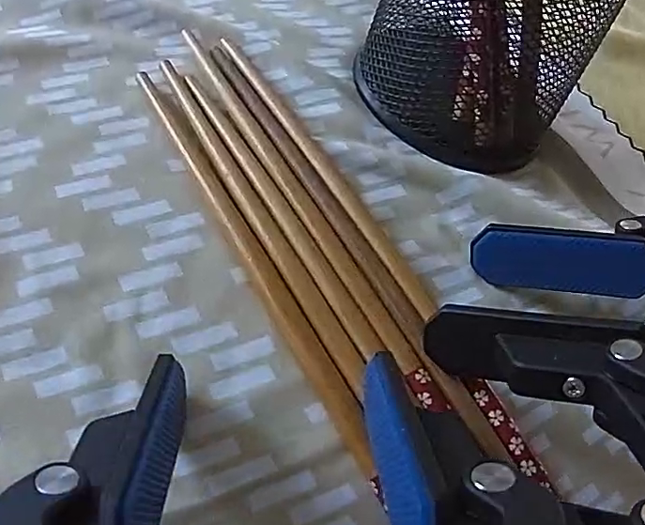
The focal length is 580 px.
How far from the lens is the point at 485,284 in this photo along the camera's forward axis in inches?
6.76

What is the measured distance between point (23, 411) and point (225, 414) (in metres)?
0.046

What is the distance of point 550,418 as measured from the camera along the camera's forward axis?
0.151 metres

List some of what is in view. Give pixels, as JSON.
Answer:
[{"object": "black mesh holder", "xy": [504, 28]}]

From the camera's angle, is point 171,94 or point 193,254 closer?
point 193,254

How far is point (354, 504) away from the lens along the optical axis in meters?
0.124

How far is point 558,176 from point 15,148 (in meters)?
0.194

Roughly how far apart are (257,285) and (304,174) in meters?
0.042

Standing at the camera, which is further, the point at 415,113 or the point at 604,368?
the point at 415,113

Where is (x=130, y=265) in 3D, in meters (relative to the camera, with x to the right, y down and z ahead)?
(-0.049, 0.001, 0.143)

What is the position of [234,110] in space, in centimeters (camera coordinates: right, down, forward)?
(-2.9, -5.0, 18.4)

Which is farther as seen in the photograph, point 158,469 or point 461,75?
point 461,75

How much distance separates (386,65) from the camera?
195 millimetres

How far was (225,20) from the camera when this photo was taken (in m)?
0.214

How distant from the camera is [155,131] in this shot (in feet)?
0.562

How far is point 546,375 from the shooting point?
116mm

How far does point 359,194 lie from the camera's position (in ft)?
0.585

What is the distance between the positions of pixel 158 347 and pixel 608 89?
0.865 feet
